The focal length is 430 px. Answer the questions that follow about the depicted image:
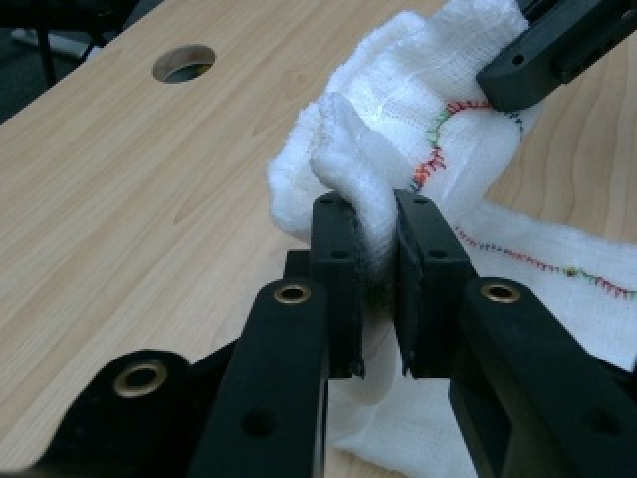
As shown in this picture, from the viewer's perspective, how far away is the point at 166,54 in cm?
34.5

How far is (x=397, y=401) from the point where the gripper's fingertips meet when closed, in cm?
8.3

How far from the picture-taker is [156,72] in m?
0.335

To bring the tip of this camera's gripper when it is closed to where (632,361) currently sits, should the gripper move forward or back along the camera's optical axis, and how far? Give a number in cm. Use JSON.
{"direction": "forward", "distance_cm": 5.3}

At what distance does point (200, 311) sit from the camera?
0.209m

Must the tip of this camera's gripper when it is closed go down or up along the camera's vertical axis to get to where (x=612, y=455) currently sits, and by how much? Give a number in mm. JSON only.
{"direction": "down", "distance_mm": 17}

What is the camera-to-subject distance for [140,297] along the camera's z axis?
0.715ft

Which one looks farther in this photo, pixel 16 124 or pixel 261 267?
pixel 16 124

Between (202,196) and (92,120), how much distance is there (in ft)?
0.397

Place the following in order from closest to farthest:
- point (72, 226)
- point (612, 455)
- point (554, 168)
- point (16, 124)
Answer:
1. point (612, 455)
2. point (554, 168)
3. point (72, 226)
4. point (16, 124)

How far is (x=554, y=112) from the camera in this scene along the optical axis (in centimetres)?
25.4

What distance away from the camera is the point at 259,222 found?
0.771 feet

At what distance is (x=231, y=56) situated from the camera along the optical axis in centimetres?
33.0

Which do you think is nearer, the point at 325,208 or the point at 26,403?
the point at 325,208

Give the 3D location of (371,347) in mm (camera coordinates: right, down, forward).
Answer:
(12, 25, 100)

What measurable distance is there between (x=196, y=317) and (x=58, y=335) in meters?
0.068

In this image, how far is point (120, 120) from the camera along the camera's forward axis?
0.303m

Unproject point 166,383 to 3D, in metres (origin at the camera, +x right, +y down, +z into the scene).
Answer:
(-0.021, 0.020, 0.061)

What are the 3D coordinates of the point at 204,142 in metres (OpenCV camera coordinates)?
(-0.073, -0.062, 0.279)

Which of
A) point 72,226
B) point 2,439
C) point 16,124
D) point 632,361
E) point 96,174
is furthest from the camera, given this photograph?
point 16,124

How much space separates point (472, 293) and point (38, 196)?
28.1 centimetres

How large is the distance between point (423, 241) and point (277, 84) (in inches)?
9.86

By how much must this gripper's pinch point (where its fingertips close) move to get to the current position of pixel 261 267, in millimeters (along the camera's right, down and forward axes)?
(-44, 8, 106)

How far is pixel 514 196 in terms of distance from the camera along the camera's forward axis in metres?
0.223

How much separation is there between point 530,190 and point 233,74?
21.8cm

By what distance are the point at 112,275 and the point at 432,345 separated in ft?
0.640

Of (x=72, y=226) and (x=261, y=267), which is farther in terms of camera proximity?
(x=72, y=226)
